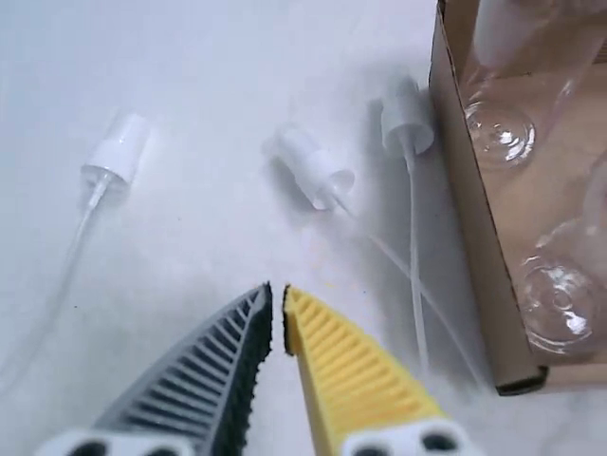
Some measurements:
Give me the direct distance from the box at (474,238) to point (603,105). ~0.106 meters.
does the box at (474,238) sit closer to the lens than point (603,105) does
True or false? True.
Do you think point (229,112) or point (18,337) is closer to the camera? Point (18,337).
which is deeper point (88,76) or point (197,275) Point (88,76).
